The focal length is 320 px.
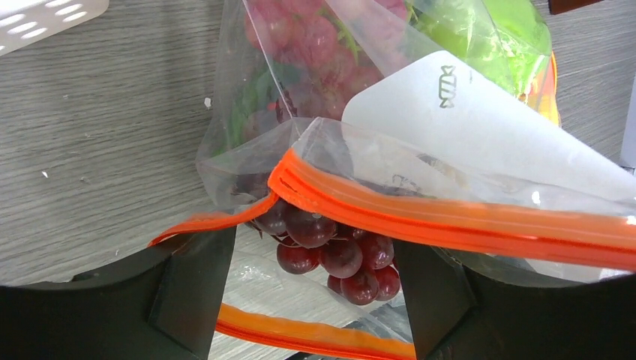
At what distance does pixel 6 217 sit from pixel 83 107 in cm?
6.0

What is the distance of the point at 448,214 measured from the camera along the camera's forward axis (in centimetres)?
8.4

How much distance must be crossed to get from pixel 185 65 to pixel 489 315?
0.166m

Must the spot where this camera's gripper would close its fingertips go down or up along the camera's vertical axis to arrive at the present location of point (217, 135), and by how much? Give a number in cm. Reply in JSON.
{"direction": "up", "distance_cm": 4.2}

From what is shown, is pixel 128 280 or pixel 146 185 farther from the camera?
pixel 146 185

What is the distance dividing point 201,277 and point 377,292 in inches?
3.37

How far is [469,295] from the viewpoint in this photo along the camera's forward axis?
0.250ft

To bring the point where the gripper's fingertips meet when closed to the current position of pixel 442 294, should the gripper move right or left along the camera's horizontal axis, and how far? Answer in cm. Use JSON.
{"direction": "right", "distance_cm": 3.9}

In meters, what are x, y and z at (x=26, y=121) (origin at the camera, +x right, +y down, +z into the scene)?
(-0.127, -0.026, 0.140)

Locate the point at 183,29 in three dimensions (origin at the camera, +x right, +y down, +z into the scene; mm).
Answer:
(-67, -75, 160)

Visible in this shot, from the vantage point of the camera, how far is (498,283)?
68 millimetres

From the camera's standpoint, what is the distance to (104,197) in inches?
6.33

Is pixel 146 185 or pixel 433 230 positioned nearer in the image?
pixel 433 230

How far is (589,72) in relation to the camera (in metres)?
0.353

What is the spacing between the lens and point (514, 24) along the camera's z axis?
0.154 meters

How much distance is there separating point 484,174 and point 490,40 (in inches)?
3.25

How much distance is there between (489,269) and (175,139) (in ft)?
0.506

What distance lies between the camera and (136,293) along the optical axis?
70 mm

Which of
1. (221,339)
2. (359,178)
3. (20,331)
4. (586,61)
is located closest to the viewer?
(20,331)

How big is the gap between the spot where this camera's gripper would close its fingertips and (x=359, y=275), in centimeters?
3.6

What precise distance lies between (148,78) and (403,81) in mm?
126

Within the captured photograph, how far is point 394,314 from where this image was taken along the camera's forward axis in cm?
27.9

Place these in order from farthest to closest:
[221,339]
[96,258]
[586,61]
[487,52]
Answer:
[586,61]
[221,339]
[96,258]
[487,52]

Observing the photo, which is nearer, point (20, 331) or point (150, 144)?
point (20, 331)

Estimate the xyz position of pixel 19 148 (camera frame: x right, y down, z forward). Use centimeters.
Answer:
(-13.1, -1.4, 14.1)

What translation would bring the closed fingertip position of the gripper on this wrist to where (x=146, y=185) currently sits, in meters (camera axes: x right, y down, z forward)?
(-0.086, -0.016, 0.019)

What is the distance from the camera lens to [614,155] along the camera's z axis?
434mm
